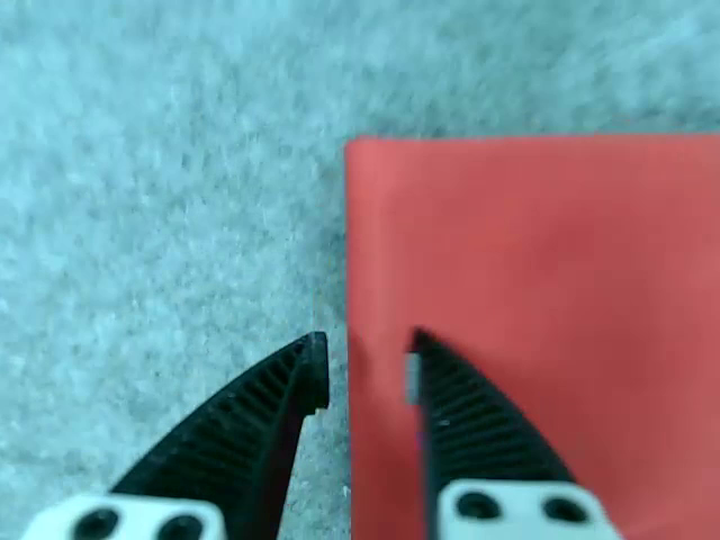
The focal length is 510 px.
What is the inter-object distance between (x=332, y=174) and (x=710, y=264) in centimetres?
11.1

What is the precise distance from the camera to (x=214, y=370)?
14.7 cm

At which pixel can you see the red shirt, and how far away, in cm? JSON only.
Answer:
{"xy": [540, 315], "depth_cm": 14.4}

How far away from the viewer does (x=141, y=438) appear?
0.148 m

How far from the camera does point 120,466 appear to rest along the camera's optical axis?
148 millimetres

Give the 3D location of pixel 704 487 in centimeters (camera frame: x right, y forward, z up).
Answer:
(10.3, 14.6, -6.4)

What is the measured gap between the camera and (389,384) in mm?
138

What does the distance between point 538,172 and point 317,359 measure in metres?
0.079

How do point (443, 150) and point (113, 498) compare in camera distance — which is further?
point (443, 150)

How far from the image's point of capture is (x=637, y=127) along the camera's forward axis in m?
0.153

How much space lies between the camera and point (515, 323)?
0.470 ft

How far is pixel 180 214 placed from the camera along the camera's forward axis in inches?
5.65

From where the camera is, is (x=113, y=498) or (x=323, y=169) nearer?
(x=113, y=498)

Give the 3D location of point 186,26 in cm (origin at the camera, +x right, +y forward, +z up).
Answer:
(-4.4, 14.0, 6.5)

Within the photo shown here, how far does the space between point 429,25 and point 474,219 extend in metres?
0.057

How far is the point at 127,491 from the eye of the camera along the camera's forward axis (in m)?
0.078
